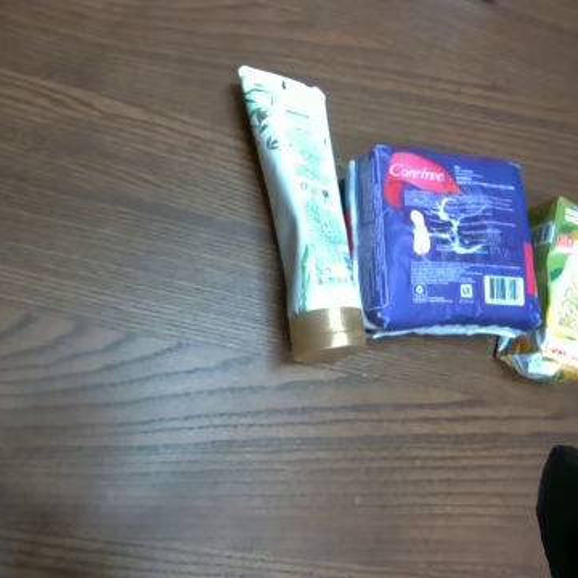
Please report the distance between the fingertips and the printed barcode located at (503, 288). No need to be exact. Around 31 centimeters to the printed barcode located at (503, 288).
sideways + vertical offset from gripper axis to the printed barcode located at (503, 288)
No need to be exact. The alignment correction needed for the printed barcode located at (503, 288) in the gripper's own frame is 17 centimeters right and 8 centimeters down.
